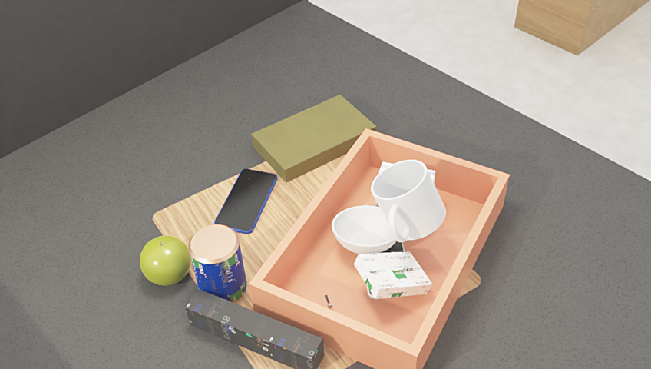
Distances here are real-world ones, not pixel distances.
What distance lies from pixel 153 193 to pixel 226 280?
29.9 centimetres

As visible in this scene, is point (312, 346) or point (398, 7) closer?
point (312, 346)

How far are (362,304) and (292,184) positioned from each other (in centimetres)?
28.7

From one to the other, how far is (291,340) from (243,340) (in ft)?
0.25

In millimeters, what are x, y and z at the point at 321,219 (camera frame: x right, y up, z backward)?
(-7, -57, -1161)

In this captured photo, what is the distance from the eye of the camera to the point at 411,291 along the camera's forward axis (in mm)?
1053

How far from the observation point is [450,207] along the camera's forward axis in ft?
3.98

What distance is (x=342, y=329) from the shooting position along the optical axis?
0.98m

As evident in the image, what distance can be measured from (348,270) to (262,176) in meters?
0.26

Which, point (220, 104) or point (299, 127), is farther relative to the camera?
point (220, 104)

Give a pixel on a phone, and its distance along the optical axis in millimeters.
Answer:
(246, 201), 1232 millimeters

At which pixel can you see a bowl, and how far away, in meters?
(363, 230), 1.167 meters

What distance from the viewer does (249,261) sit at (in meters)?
1.15

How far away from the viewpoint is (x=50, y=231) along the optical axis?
1.21 m

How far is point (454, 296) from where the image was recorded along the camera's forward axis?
1.05 meters

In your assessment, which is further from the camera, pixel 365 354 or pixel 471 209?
pixel 471 209

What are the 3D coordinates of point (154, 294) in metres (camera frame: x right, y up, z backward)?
(-0.265, -0.171, -1.107)

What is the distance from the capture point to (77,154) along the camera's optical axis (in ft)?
4.41

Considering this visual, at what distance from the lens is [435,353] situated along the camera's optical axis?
1.02 m
